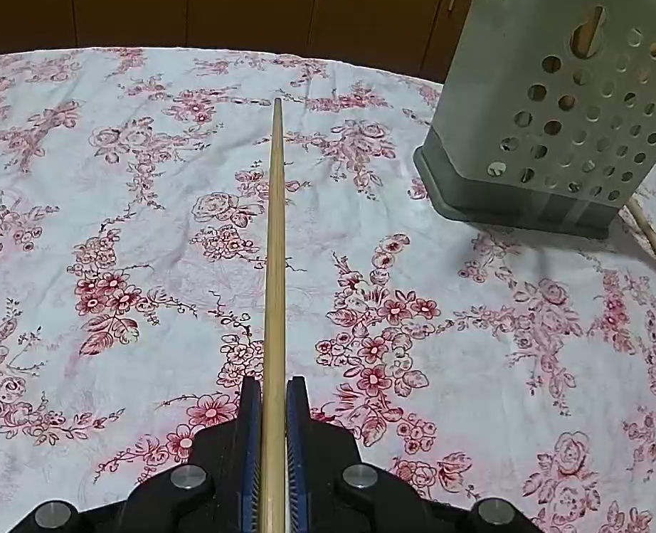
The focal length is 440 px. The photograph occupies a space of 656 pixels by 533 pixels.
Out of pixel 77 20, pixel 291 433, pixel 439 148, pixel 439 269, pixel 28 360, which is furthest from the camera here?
pixel 77 20

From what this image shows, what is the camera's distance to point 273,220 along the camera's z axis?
168 mm

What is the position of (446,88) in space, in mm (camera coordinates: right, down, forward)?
(62, -90, 206)

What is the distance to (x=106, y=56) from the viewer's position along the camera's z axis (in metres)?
0.27

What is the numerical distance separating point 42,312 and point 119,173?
0.267ft

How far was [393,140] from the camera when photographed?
25.0 centimetres

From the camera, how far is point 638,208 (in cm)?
28.5

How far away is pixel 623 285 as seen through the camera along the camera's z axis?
214mm

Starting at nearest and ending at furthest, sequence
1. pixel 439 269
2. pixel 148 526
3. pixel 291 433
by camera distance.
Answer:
pixel 148 526, pixel 291 433, pixel 439 269

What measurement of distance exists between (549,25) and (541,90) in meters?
0.03

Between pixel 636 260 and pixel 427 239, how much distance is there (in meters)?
0.16

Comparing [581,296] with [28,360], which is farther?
[581,296]

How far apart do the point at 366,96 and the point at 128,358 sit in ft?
0.76

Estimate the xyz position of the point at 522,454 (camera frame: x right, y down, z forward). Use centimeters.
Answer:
(7.1, 6.5, 13.4)

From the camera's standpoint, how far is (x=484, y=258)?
19.7cm

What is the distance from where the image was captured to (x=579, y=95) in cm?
16.2

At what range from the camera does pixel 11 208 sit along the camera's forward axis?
6.20 inches

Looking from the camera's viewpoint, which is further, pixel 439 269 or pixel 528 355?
pixel 439 269

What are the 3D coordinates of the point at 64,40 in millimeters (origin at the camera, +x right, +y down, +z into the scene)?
(-840, -764, 1118)

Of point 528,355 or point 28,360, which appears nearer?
point 28,360

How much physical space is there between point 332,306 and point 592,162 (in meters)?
0.16

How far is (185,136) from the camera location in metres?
0.21

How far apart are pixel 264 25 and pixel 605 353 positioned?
1324 millimetres
